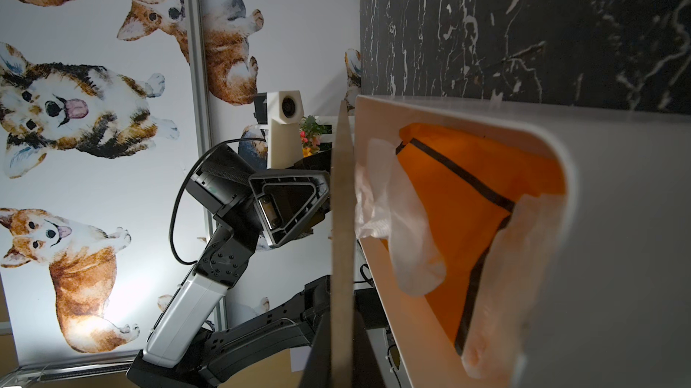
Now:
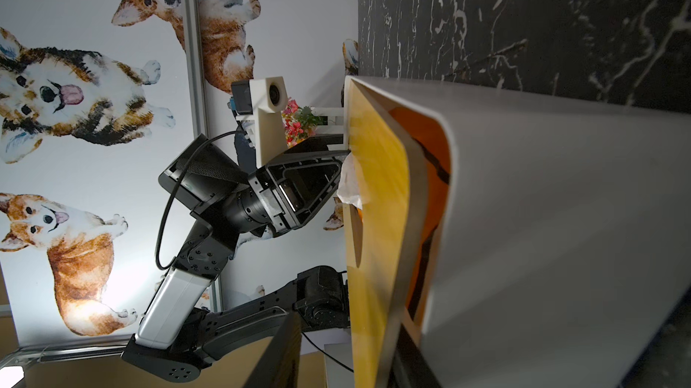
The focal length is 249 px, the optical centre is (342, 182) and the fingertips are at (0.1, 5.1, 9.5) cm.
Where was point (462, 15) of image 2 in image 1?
[473, 20]
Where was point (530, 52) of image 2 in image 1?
[550, 53]
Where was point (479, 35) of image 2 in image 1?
[492, 39]
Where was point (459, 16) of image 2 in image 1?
[469, 21]
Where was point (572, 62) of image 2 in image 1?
[597, 62]
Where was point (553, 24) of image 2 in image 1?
[574, 25]
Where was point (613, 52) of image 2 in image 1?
[644, 50]
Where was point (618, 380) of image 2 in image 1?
out of view
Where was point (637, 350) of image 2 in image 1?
out of view
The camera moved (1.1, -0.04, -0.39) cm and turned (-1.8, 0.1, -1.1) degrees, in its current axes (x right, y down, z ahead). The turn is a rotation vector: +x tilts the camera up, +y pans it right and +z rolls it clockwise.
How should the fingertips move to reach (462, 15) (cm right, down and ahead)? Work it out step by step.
In image 1: (473, 20)
Lens distortion: small
Corrected for the turn = (473, 20) rotated by (1.8, -0.1, 1.1) degrees = (478, 11)
Disparity in x = 478 − 462 = 16 px
Pixels from centre = 478 − 342 = 136 px
Depth = (focal length × move right − pixels from centre × move ahead) ÷ disparity = (249 × 1.1 − 136 × (-0.39)) ÷ 16 = (273.9 − (-53.04)) ÷ 16 = 326.94 ÷ 16 = 20.4 cm
Right of the camera ≈ 9.9 cm
Down from the camera ≈ -12.8 cm
Offset = (right, down, depth) − fingertips = (9.9, -12.8, 20.4) − (0.1, 5.1, 9.5) = (9.8, -17.9, 10.9) cm
Between the fingers? no
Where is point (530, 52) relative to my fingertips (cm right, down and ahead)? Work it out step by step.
In image 1: (550, 53)
Lens distortion: small
Corrected for the turn = (550, 53) rotated by (1.8, -0.1, 1.1) degrees = (555, 47)
Disparity in x = 555 − 530 = 25 px
Pixels from centre = 555 − 342 = 213 px
Depth = (focal length × move right − pixels from centre × move ahead) ÷ disparity = (249 × 1.1 − 213 × (-0.39)) ÷ 25 = (273.9 − (-83.07)) ÷ 25 = 356.97 ÷ 25 = 14.3 cm
Right of the camera ≈ 10.8 cm
Down from the camera ≈ -7.0 cm
Offset = (right, down, depth) − fingertips = (10.8, -7.0, 14.3) − (0.1, 5.1, 9.5) = (10.7, -12.1, 4.8) cm
Between the fingers? no
